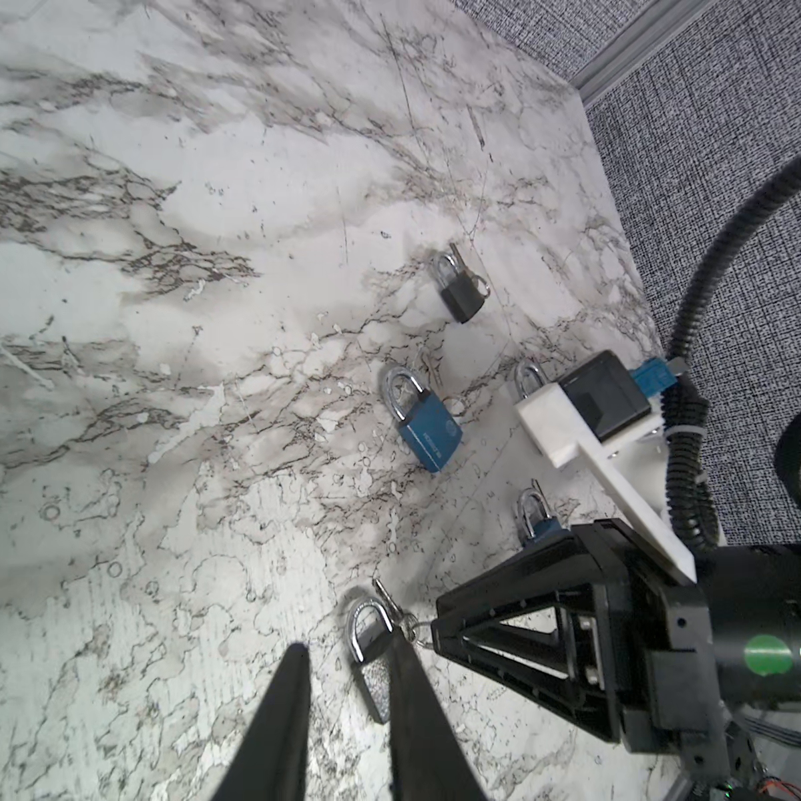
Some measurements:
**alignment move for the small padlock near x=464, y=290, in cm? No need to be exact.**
9 centimeters right and 1 centimeter up.

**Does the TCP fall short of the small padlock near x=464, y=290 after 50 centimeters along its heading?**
no

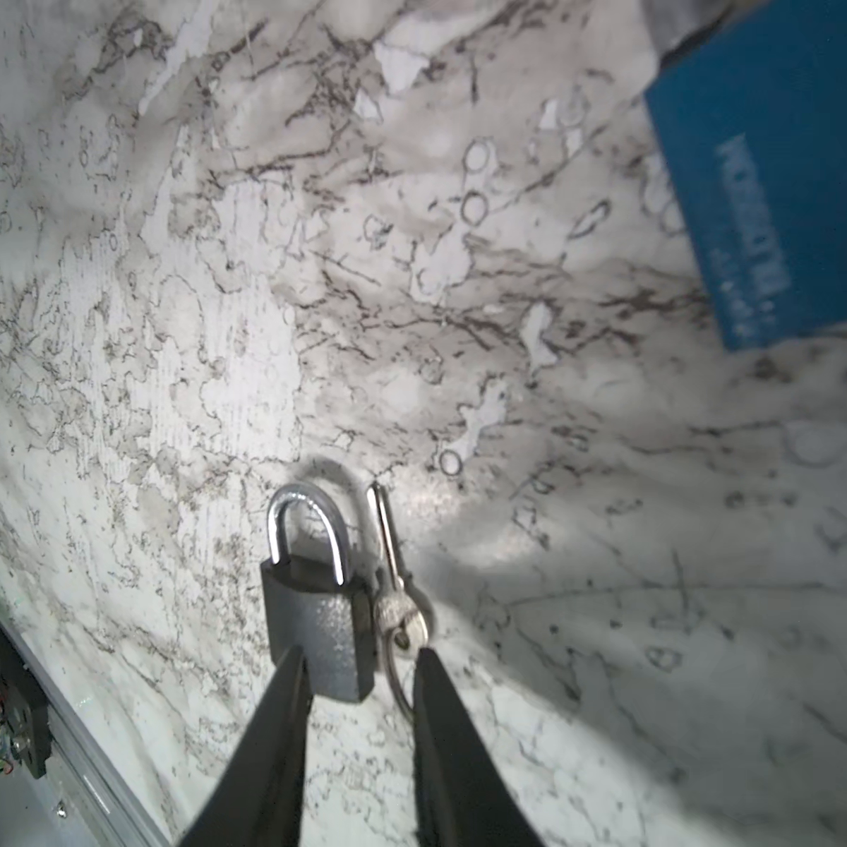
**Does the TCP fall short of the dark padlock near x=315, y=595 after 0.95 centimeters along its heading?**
yes

